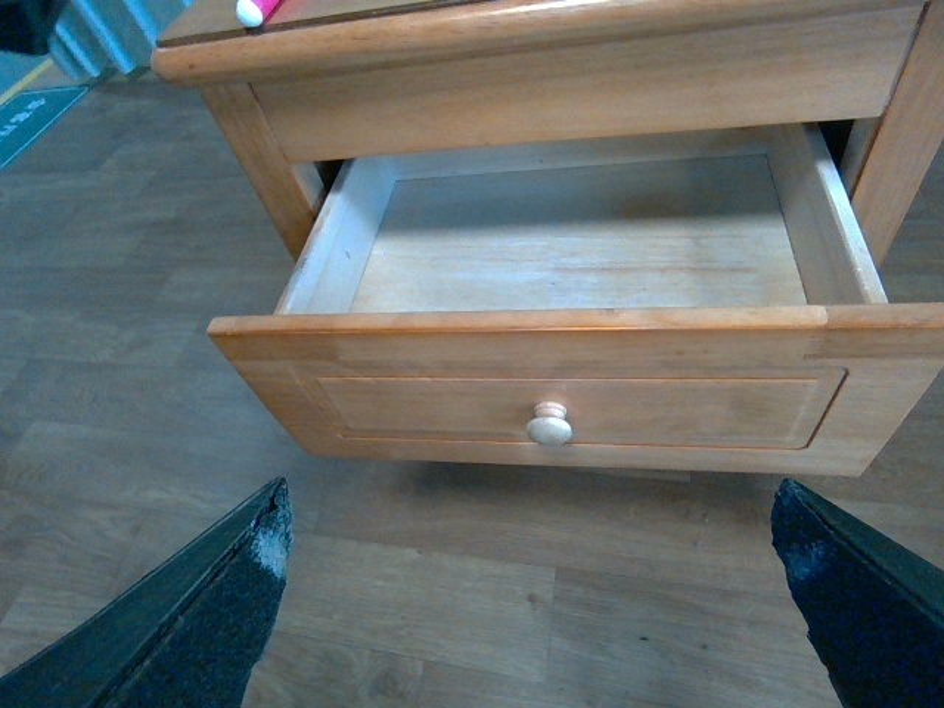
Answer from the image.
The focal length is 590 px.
Laying a cloth over one half of the frame, right or left, which half leaves the part of the drawer at column 670, row 313 uncovered? Answer in JSON.
=> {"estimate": "left"}
Moving sideways at a steady speed, the drawer at column 670, row 313 would exit the picture quickest by heading which way, right or left? Answer in JSON.
=> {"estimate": "right"}
